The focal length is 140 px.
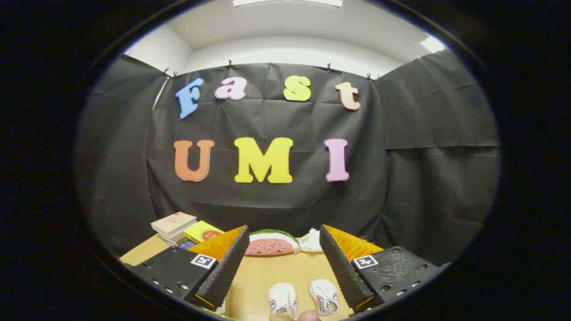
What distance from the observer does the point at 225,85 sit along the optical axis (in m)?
0.849

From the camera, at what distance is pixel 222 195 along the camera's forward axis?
0.825 meters

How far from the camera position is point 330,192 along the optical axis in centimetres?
88.9

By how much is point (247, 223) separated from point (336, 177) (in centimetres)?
66.4

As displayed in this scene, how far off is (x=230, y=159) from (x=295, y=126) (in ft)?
1.553

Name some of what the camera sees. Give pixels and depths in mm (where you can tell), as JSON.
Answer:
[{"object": "watermelon-slice plush", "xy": [271, 244], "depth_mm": 541}, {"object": "black cloth wall", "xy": [424, 169]}, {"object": "yellow book", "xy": [202, 231], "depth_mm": 547}, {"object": "white ceiling", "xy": [289, 27]}, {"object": "small white plush toy", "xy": [310, 241], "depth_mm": 565}, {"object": "tan desk", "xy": [267, 272]}]

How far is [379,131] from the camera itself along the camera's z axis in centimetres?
93.1

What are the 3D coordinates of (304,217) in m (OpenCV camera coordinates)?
(0.096, 0.402, 0.866)

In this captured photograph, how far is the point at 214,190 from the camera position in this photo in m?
0.821

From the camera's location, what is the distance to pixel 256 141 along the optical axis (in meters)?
0.865

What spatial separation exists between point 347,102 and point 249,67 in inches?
32.55

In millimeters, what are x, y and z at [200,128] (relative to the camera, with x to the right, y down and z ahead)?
(-630, -283, 846)

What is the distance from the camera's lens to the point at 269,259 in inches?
20.25

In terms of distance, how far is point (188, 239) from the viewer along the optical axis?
1.602 ft

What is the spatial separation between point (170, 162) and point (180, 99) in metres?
0.602
